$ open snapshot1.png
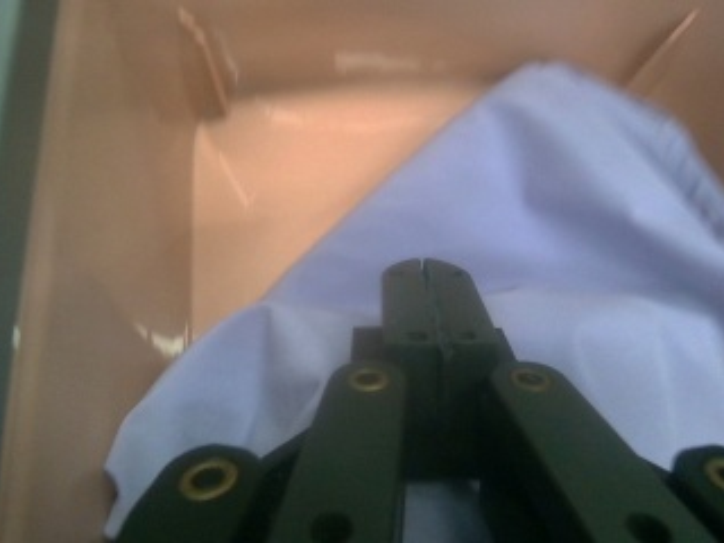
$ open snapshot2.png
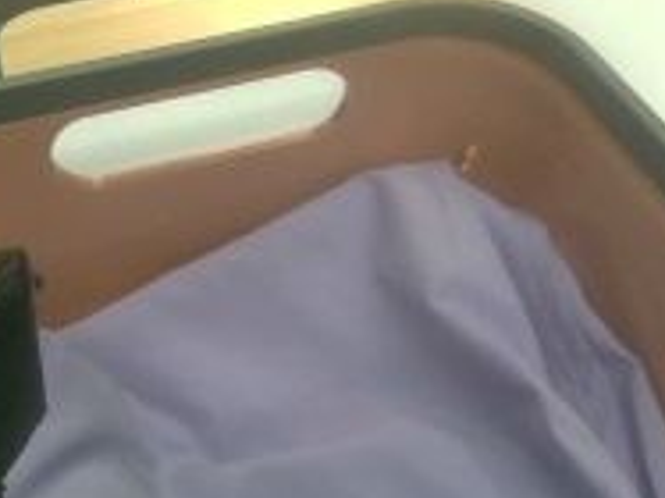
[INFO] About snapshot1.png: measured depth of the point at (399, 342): 7.9 centimeters
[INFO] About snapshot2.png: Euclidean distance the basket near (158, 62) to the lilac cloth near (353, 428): 10.7 centimeters
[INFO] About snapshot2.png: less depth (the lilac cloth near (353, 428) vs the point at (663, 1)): the lilac cloth near (353, 428)
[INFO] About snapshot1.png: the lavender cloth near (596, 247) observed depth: 12.2 centimeters
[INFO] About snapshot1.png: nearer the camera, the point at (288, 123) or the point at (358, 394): the point at (358, 394)
